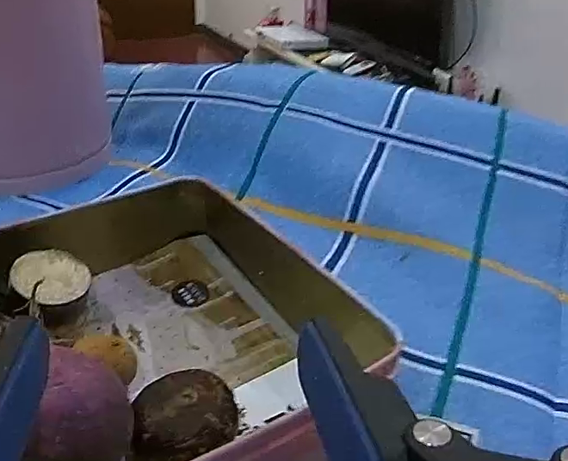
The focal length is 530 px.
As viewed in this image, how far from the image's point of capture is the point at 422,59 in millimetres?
1740

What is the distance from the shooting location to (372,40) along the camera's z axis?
1.966m

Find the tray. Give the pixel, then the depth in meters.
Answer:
(337, 297), 0.204 meters

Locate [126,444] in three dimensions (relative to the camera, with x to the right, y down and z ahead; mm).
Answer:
(-49, 72, 161)

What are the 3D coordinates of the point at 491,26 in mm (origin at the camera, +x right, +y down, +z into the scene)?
(715, -643, 1562)

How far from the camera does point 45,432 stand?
5.52 inches

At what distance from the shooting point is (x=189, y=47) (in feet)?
12.894

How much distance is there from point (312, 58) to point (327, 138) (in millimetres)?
1826

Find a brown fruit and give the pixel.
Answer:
(183, 407)

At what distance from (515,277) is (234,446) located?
203mm

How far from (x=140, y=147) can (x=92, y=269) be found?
0.173m

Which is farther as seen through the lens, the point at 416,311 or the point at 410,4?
the point at 410,4

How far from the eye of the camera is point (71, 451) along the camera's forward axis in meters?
0.143

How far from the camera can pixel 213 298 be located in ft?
0.834

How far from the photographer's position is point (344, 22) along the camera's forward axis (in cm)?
210.6

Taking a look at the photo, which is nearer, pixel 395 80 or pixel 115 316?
pixel 115 316

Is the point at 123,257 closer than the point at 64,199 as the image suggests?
Yes

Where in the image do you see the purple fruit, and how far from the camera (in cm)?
(78,415), 14.6 cm

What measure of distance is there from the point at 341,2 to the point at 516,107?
3.043 feet

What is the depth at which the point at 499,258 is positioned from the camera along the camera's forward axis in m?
0.287
